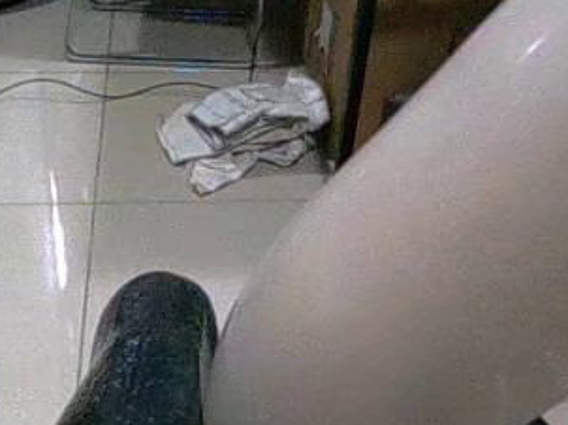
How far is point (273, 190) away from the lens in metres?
1.29

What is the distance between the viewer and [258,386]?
0.06 m

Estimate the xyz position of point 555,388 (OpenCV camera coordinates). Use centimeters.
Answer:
(2.3, 1.5, 6.6)

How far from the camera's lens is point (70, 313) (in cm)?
100.5

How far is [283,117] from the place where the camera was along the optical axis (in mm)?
1302

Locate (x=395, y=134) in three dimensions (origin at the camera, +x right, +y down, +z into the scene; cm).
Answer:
(0.9, -0.6, 6.6)

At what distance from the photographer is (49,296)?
1028 millimetres

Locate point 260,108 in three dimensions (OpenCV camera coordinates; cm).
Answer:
(-4.1, -17.4, 129.5)

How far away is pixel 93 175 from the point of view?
1280 mm

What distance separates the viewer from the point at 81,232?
3.765 ft

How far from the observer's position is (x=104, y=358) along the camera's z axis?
65 millimetres

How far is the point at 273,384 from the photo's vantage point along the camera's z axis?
6.0cm

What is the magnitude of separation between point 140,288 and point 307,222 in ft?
0.08
